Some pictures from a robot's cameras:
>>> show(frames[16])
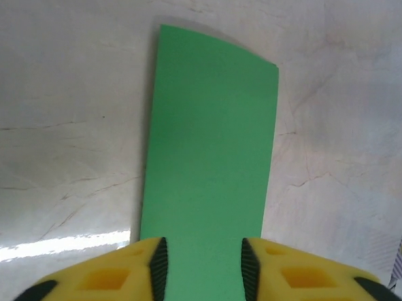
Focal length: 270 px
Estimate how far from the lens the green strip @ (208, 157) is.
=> Approx. 16.1 cm.
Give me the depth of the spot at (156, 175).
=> Approx. 14.2 cm.
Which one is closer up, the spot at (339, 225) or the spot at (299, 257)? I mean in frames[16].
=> The spot at (299, 257).
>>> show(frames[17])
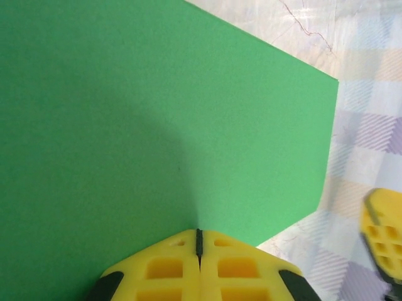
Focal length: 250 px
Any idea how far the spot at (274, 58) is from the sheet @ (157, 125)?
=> Approx. 6.7 cm.
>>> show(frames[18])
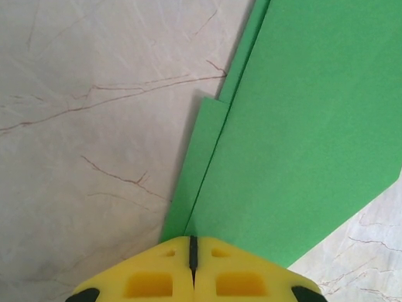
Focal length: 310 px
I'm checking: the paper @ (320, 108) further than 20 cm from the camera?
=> No.
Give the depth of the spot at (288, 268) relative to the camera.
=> Approx. 12.1 cm.
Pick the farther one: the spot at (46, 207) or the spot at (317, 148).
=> The spot at (317, 148).
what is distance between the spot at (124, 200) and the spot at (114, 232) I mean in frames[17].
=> Approx. 1.0 cm.
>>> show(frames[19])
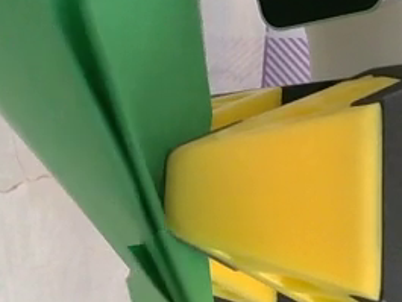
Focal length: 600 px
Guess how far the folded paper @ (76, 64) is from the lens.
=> Approx. 8.4 cm.
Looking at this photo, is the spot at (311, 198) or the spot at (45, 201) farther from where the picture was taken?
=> The spot at (45, 201).
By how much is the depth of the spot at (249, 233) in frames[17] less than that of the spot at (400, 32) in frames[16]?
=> 19.8 cm.
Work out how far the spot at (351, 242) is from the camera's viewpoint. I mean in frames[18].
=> Approx. 13.8 cm.
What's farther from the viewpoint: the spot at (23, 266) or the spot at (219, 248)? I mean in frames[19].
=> The spot at (23, 266).
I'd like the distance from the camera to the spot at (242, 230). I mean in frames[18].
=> Approx. 10.3 cm.
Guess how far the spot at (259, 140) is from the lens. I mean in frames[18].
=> Approx. 9.6 cm.
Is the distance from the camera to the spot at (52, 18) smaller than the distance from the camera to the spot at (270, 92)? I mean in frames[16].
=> Yes.
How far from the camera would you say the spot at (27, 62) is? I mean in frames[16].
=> Approx. 9.7 cm.
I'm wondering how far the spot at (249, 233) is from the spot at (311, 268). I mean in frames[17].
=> Approx. 18.9 cm.
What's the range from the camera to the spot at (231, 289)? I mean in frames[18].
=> Approx. 7.4 cm.
